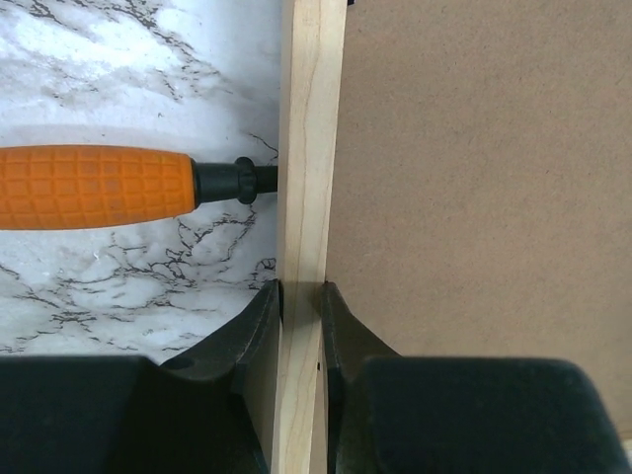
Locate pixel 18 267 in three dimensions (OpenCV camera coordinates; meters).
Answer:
(-0.110, 0.009, 0.140)

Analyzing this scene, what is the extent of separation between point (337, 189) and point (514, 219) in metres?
0.093

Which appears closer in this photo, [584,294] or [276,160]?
[276,160]

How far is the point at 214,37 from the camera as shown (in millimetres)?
135

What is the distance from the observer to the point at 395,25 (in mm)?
147

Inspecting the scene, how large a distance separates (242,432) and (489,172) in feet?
0.513

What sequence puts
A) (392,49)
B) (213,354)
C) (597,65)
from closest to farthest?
(213,354), (392,49), (597,65)

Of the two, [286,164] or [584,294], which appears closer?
[286,164]

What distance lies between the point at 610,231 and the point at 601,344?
0.254 feet

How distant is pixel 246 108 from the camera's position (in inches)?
5.73

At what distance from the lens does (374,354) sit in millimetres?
81

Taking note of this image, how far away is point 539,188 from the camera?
0.610 ft

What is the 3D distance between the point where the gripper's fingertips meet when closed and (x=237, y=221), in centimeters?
3.9

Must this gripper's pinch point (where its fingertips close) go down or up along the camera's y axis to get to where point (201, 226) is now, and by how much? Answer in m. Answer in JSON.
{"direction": "up", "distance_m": 0.025}

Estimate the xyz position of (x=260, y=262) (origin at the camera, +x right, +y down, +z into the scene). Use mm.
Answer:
(-26, 9, 167)

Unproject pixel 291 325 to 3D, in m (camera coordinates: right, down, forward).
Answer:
(-0.010, 0.032, 0.147)

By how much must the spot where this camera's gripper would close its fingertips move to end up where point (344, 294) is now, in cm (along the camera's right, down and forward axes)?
(1.8, 0.6, 3.0)

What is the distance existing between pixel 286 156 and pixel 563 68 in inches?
5.36

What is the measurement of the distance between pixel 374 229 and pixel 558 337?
142 mm

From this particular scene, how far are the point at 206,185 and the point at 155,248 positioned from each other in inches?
1.51

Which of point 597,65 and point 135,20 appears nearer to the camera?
point 135,20

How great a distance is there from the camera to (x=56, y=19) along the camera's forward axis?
0.396 ft

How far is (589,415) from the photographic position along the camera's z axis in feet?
0.103

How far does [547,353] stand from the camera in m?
0.228

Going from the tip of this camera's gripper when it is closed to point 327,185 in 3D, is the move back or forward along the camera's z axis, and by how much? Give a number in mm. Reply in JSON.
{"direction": "back", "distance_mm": 19}

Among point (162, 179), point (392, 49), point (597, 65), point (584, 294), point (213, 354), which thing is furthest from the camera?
point (584, 294)

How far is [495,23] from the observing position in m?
0.156
